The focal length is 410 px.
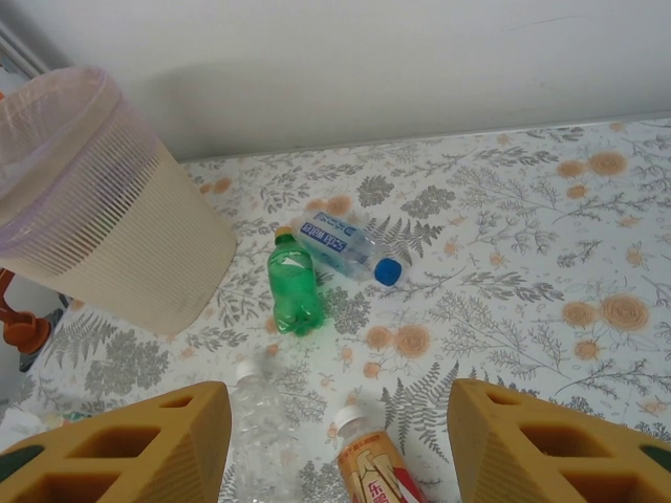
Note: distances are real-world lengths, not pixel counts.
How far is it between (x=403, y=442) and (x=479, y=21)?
0.52 m

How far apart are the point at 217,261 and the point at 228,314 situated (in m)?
0.08

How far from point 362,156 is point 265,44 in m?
0.23

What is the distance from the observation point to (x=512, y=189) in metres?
0.54

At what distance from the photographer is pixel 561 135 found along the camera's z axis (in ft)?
1.83

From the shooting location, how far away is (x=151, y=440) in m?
0.07

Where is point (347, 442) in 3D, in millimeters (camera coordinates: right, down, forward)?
(10, 183, 391)

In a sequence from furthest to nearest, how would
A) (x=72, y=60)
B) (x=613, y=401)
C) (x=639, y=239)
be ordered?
(x=72, y=60)
(x=639, y=239)
(x=613, y=401)

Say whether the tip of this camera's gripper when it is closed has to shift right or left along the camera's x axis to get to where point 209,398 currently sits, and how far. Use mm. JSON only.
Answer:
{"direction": "left", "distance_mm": 26}

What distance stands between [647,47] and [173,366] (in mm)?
747

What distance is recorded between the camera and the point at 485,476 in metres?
0.07

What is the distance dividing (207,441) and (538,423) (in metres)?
0.06

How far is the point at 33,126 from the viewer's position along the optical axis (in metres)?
0.58

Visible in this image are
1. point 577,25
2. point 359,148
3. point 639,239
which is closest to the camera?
point 639,239

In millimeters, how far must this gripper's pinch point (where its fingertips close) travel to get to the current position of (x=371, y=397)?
388

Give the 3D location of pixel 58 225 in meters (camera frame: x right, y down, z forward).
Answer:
(-0.290, -0.026, 0.427)

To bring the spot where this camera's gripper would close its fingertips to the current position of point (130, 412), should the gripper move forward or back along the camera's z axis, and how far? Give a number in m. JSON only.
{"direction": "back", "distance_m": 0.018}

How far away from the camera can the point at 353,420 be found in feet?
1.34

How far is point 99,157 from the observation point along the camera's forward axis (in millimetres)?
434

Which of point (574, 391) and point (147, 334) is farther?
point (147, 334)

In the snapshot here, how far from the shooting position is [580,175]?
1.688ft

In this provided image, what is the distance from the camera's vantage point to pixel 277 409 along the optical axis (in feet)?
1.61

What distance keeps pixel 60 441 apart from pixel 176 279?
20.77 inches

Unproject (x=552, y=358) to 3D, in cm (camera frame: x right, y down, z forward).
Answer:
(21.7, 10.9, 41.3)

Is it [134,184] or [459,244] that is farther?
[459,244]

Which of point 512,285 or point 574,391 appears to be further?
point 512,285

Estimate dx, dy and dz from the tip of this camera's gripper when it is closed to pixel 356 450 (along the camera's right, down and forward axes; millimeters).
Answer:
(18, 149, 283)
